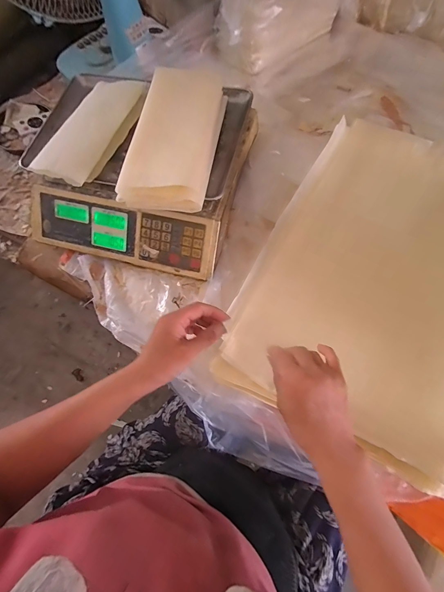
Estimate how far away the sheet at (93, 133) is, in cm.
47.8
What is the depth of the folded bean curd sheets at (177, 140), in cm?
44.4
